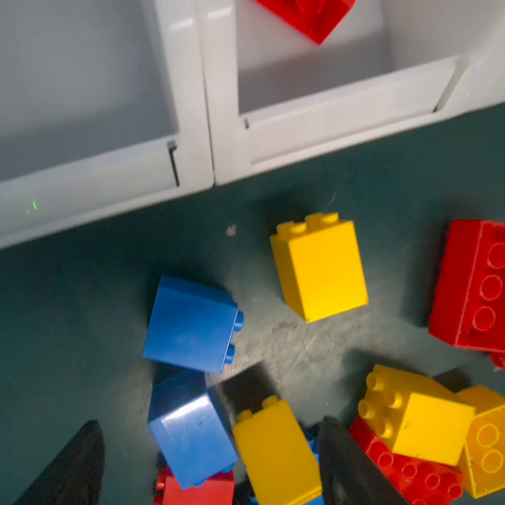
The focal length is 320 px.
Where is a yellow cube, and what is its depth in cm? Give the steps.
Pixel: (416, 415)
Endpoints: (402, 455), (426, 376)
Size in the image = √((426 - 402)² + (455 - 376)²) = 83 px
True size ≈ 4.4 cm
Depth = focal length × true size / size in the image = 320 × 4.4 / 83 = 17.0 cm
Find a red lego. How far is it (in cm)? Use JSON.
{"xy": [488, 249], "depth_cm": 17.0}
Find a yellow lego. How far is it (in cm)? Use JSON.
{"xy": [315, 247], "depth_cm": 15.1}
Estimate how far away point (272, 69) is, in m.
0.165
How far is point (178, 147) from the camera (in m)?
0.119
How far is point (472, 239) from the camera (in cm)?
17.1
